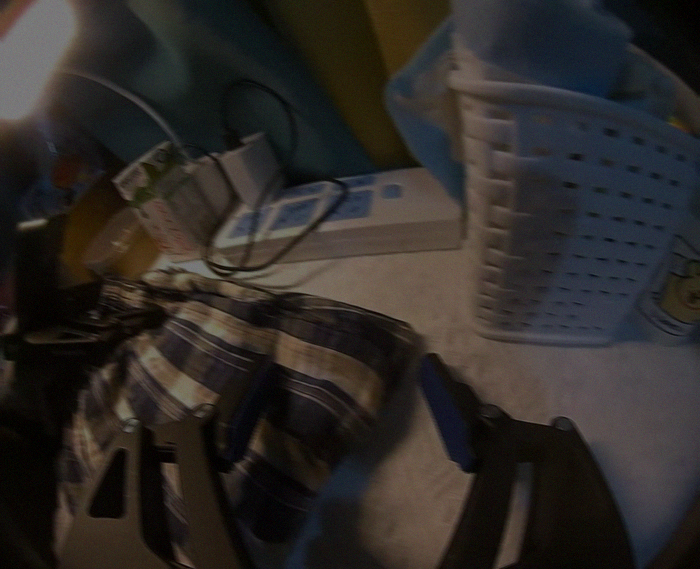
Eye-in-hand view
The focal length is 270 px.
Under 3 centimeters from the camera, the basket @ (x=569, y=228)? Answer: no
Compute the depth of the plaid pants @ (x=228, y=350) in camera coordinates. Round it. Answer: About 12 centimeters from the camera.
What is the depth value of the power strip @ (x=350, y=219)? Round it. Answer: It's roughly 15 centimeters from the lens.
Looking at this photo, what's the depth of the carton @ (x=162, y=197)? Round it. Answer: Depth: 17 centimeters.
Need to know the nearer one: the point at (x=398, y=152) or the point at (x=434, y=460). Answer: The closer one is the point at (x=434, y=460).
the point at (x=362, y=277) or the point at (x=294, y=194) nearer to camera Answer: Should be the point at (x=362, y=277).
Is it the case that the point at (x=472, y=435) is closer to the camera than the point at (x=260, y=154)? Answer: yes
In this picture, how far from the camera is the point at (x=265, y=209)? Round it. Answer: That's 18 centimeters.
